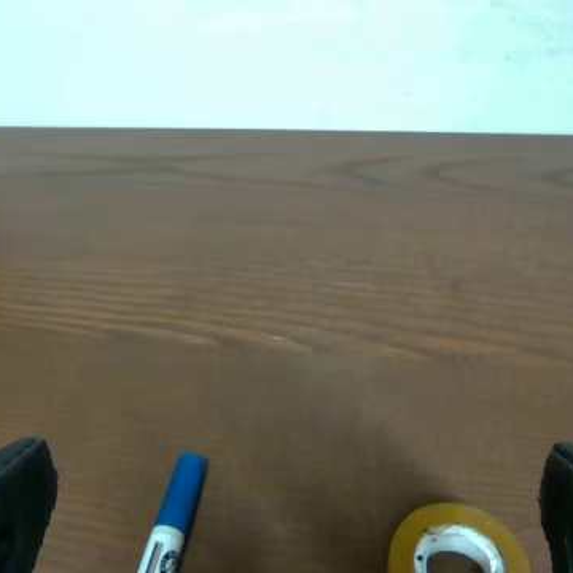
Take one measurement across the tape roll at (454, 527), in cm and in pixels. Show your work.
Actual size ~ 5.0 cm
Edge pixels: (393, 537), (516, 537)
Size in pixels = 516 - 393 = 123 px
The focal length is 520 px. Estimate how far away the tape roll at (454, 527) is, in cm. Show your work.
Depth = focal length * actual size / size in pixels = 520 * 5.0 / 123 = 21.1 cm
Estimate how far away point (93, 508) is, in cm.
25.0
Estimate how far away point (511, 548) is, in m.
0.210
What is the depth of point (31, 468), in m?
0.093
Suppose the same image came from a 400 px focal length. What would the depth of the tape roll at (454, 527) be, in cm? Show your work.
Depth = focal length * actual size / size in pixels = 400 * 5.0 / 123 = 16.3 cm
